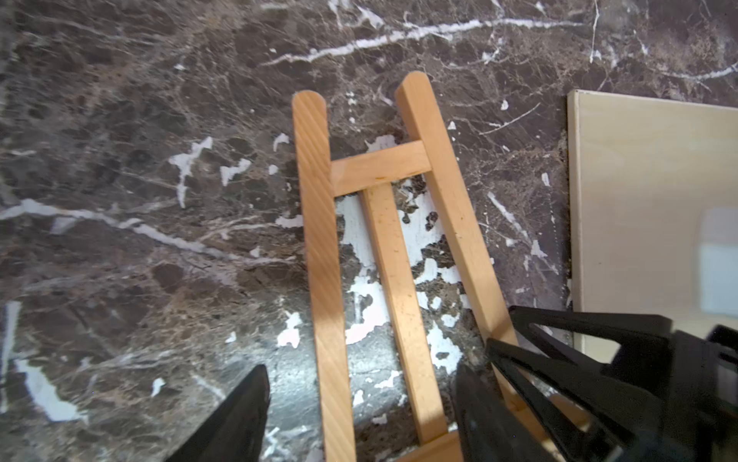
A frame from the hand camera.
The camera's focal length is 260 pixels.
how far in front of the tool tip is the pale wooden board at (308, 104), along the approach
9.5 cm.
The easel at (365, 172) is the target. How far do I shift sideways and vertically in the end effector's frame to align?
0.3 cm right, 4.8 cm up.
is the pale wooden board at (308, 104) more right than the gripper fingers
No.
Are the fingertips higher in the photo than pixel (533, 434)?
Yes.
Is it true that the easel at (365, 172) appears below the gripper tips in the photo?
No.
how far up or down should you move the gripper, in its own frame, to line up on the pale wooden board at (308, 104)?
8.1 cm up.
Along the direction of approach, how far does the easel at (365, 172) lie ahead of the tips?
8.8 cm.
